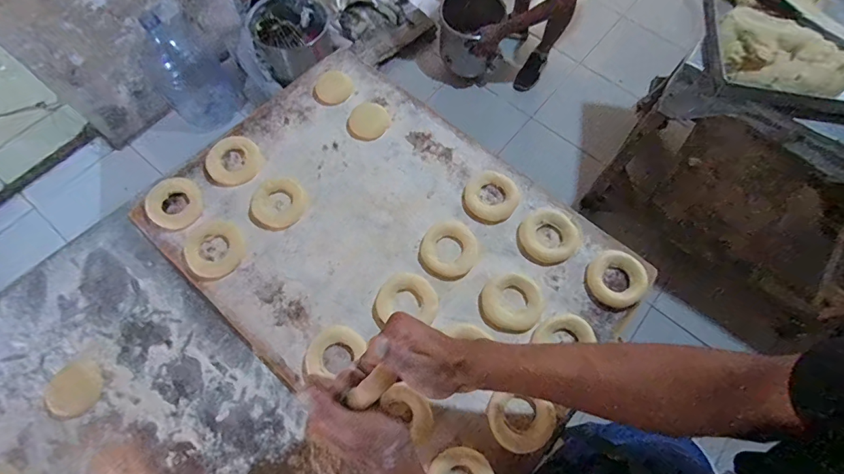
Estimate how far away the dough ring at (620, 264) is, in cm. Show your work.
Edge pixels: (584, 279), (649, 279)
Real size ~ 8.1 cm
Size in the image = 649 - 584 = 65 px
Focal length ~ 410 px
Distance = focal length * real size / size in the image = 410 * 8.1 / 65 = 51.1 cm
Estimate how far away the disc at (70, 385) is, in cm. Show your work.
Edge pixels: (44, 389), (102, 389)
Real size ~ 6.8 cm
Size in the image = 102 - 44 = 58 px
Distance = focal length * real size / size in the image = 410 * 6.8 / 58 = 48.1 cm
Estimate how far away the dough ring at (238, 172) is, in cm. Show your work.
Edge pixels: (204, 161), (264, 161)
Real size ~ 8.6 cm
Size in the image = 264 - 204 = 60 px
Distance = focal length * real size / size in the image = 410 * 8.6 / 60 = 58.8 cm
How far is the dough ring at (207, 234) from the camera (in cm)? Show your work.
Edge pixels: (182, 250), (245, 250)
Real size ~ 8.3 cm
Size in the image = 245 - 182 = 63 px
Distance = focal length * real size / size in the image = 410 * 8.3 / 63 = 54.0 cm
